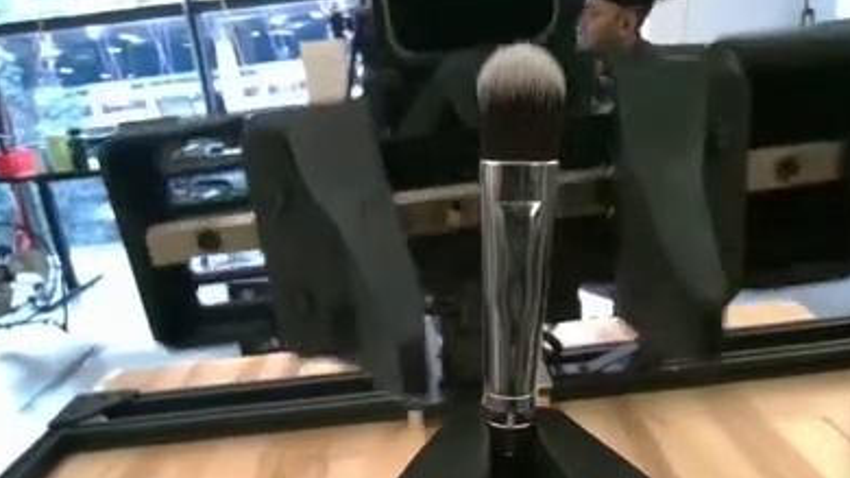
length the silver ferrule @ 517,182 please 1.4 inches
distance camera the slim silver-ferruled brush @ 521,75 3.5 inches
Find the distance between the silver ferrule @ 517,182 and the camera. 3.7 inches
